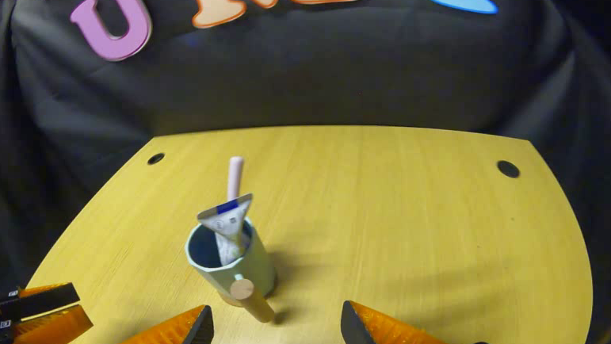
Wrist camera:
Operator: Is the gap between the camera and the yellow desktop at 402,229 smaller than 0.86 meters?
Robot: yes
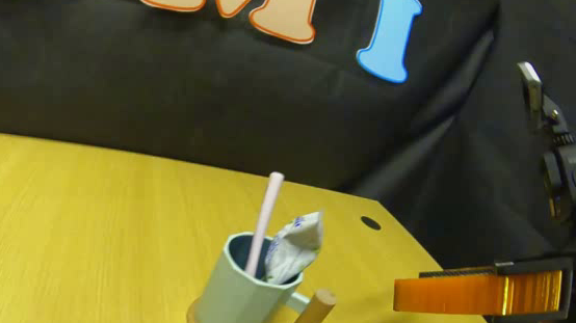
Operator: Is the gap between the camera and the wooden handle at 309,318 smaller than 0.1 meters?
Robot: no
